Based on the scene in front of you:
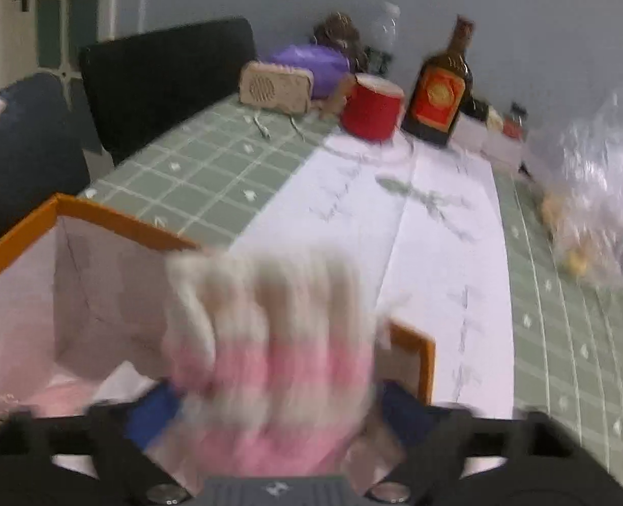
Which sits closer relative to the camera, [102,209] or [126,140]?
[102,209]

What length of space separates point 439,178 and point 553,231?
0.650 feet

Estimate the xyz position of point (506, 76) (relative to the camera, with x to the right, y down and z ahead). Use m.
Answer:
(0.417, -0.382, 0.673)

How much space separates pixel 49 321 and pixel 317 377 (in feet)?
0.576

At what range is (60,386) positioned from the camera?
0.198 metres

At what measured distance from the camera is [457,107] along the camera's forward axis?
604 millimetres

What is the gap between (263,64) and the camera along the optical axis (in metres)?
0.560

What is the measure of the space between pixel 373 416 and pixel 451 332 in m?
0.232

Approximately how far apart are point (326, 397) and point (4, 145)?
37.0 centimetres

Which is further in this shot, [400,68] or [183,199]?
[400,68]

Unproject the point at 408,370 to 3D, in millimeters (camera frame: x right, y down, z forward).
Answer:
(44, 52, 162)

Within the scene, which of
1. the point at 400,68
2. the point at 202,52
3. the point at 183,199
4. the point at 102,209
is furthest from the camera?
the point at 400,68

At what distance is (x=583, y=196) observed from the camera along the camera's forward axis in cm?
42.4

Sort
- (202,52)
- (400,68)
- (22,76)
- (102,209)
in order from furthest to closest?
(22,76), (400,68), (202,52), (102,209)

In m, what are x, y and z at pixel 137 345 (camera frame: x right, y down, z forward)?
(-0.116, 0.060, 0.232)

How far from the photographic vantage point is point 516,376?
12.03 inches

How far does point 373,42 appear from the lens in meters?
0.700

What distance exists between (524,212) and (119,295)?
0.602m

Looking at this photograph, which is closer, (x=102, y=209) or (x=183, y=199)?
(x=102, y=209)

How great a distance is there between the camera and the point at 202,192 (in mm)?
386

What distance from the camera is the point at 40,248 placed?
0.165m

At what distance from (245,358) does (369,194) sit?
37.4cm

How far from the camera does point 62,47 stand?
105.4 centimetres
